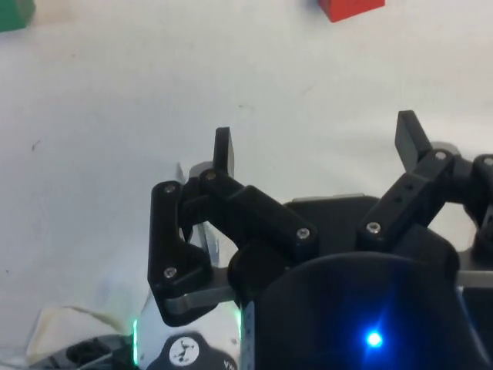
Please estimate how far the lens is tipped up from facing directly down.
40°

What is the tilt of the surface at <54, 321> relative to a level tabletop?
1°

